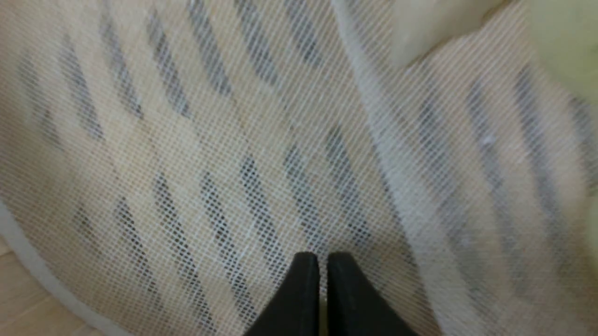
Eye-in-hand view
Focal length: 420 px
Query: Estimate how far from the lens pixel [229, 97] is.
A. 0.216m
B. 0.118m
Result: B
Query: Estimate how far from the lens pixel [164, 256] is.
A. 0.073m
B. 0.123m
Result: B
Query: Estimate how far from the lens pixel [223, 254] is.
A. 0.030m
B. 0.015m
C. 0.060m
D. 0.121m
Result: D
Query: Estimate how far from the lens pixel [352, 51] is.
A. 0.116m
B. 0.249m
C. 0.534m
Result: A
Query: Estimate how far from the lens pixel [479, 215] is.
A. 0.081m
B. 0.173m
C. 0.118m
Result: C
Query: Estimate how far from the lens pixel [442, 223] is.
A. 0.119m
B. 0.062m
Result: A
